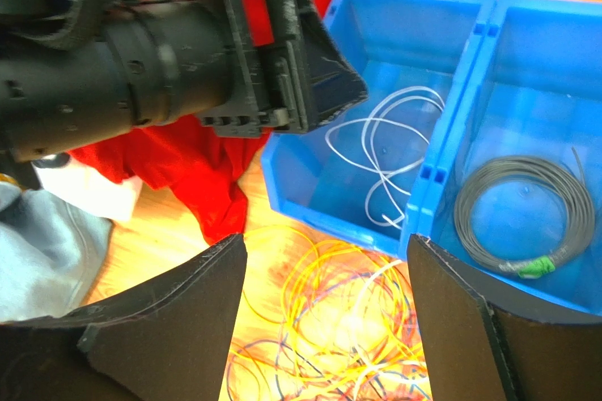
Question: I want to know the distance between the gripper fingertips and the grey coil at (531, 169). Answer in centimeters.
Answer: 29.6 cm

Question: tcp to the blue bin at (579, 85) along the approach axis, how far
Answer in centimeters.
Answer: 23.4 cm

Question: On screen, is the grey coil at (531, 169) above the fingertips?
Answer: Yes

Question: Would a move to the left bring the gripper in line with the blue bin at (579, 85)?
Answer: No

